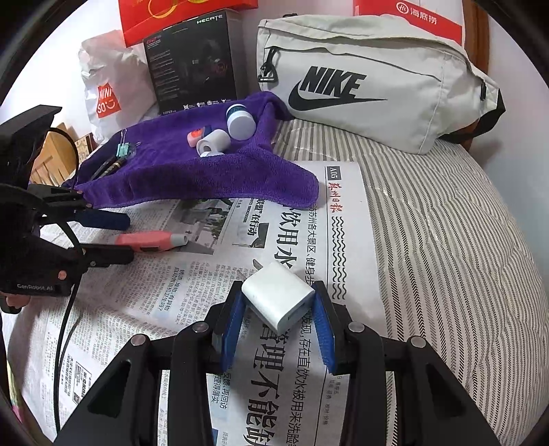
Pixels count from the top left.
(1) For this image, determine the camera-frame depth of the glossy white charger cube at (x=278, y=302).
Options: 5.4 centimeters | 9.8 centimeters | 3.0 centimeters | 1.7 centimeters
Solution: 9.8 centimeters
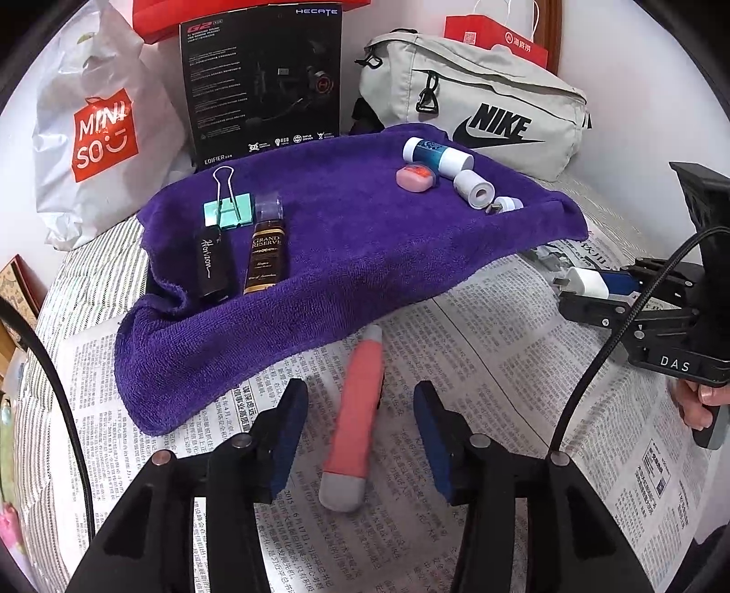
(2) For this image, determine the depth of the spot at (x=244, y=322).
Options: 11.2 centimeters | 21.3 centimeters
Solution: 11.2 centimeters
